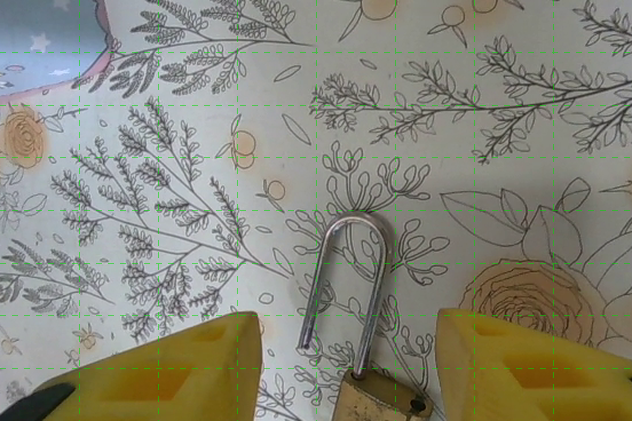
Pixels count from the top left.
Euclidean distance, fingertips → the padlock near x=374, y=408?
2.5 in
